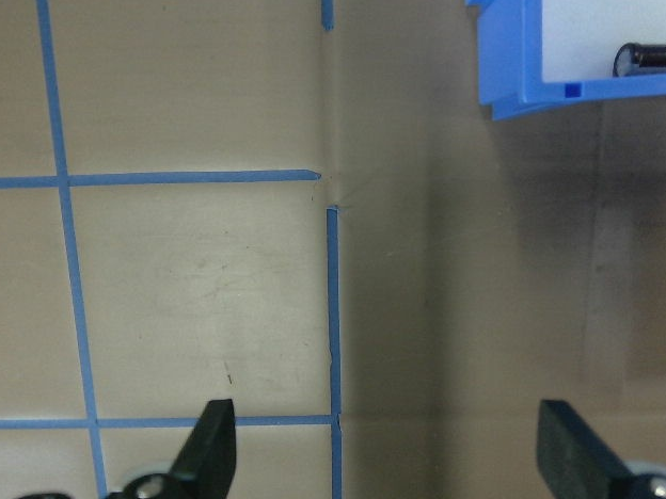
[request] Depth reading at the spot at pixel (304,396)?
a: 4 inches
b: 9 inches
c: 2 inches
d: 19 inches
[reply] d
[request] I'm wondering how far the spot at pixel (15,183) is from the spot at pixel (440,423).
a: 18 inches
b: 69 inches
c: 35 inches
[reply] a
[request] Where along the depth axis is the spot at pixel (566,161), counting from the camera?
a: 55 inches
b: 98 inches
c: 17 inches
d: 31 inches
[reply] c
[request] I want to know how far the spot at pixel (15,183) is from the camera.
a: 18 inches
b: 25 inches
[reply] a
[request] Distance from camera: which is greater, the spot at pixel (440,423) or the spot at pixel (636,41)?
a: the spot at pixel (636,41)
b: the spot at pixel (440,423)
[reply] b
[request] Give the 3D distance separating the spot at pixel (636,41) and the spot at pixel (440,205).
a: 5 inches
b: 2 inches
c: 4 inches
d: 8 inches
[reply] d
